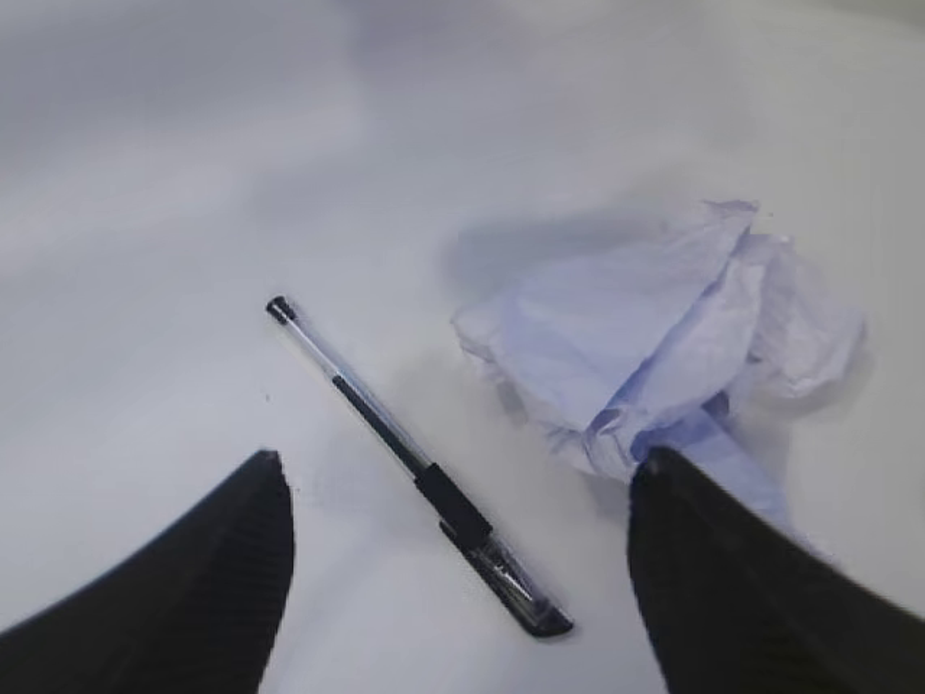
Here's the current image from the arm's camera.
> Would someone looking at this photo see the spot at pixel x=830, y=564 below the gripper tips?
Yes.
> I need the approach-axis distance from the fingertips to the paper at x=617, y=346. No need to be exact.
Still 9 centimetres.
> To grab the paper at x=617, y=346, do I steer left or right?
Easy: right.
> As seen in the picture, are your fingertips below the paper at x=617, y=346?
Yes.
